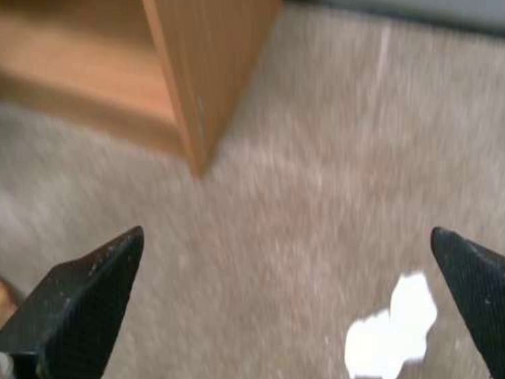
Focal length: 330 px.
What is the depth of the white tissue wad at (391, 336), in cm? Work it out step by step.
Real span ~ 10.9 cm
Endpoints: (350, 378), (432, 297)
Apparent span = sqrt((432 - 350)**2 + (378 - 297)**2) = 115 px
Distance from the camera = focal length * real span / apparent span = 330 * 10.9 / 115 = 31.3 cm
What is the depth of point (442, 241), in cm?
11.2
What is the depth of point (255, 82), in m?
0.50
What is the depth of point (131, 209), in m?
0.41
